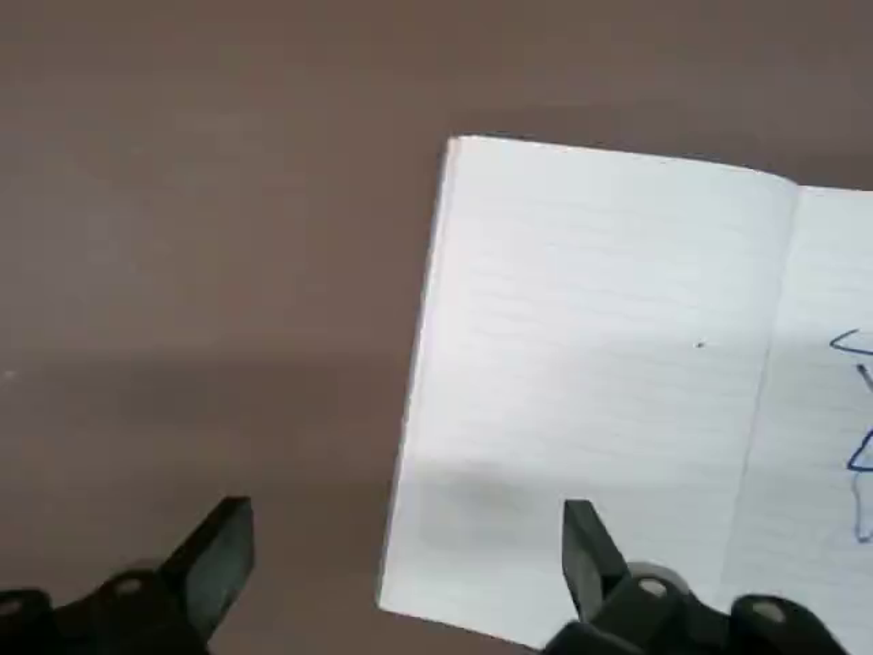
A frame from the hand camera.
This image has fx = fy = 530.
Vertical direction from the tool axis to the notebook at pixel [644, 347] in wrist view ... up
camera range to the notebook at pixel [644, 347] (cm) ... 22
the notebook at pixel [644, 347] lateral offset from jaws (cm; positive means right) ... +9
